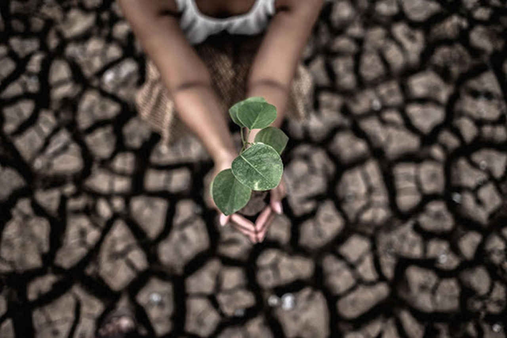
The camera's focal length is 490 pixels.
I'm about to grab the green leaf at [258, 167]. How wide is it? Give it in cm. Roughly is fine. 7 centimeters
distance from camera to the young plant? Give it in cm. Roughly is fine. 64 centimeters
